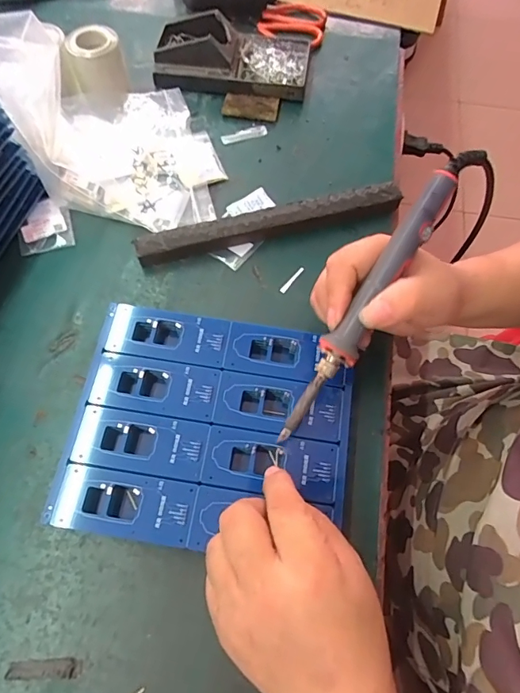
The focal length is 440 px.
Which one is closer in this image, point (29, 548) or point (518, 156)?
point (29, 548)

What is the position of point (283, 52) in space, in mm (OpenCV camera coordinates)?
(25, -319, 480)

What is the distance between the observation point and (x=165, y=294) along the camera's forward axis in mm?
373

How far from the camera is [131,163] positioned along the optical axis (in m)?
0.398

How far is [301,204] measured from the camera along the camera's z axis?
0.391 meters

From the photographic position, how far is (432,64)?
59.52 inches

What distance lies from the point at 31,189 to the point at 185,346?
0.708 feet

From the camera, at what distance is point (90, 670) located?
27.0 centimetres

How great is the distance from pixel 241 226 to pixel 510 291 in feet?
0.724

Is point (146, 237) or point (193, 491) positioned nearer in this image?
point (193, 491)

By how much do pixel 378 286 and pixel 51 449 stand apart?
0.256 m

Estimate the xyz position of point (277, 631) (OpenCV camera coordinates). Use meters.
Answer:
(0.009, 0.139, 0.215)

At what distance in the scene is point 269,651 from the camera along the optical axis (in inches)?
8.59

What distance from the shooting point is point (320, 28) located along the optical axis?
0.505 meters

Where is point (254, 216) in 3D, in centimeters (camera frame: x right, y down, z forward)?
(-0.4, -11.3, 38.4)

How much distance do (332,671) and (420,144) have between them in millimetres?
527

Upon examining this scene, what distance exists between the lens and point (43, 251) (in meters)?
0.385

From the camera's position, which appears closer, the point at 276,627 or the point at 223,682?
the point at 276,627

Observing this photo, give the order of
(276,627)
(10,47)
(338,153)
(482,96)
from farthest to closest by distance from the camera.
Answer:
(482,96) > (338,153) > (10,47) > (276,627)

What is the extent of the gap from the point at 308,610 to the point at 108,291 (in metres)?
0.279

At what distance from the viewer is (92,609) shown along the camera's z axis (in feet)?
0.930

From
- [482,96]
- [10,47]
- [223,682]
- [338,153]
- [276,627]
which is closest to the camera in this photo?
[276,627]

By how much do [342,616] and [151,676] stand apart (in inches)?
5.48
